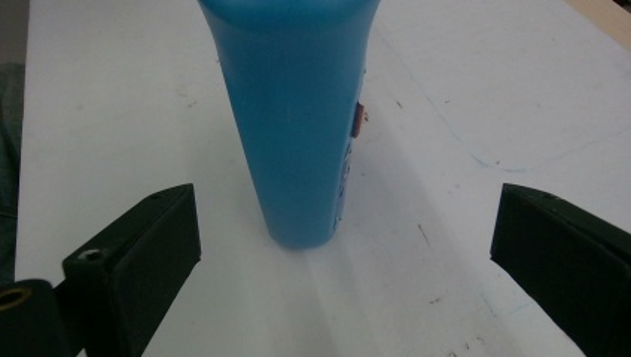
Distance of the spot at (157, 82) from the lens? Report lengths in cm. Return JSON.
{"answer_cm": 26}
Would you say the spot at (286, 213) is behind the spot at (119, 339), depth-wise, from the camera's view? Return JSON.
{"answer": true}
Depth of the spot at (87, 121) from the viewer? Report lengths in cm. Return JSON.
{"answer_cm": 24}
